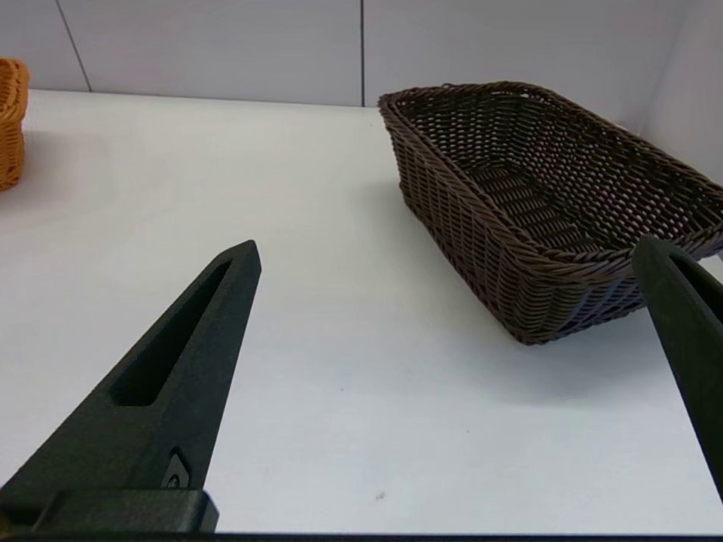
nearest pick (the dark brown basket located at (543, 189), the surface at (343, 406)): the surface at (343, 406)
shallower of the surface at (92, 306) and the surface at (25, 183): the surface at (92, 306)
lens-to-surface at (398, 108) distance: 19 inches
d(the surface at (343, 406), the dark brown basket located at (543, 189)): 13 inches
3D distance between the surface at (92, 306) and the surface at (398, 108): 13 inches
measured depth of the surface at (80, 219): 20 inches
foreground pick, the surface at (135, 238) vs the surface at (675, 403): the surface at (675, 403)
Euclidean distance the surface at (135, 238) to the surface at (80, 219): 3 inches
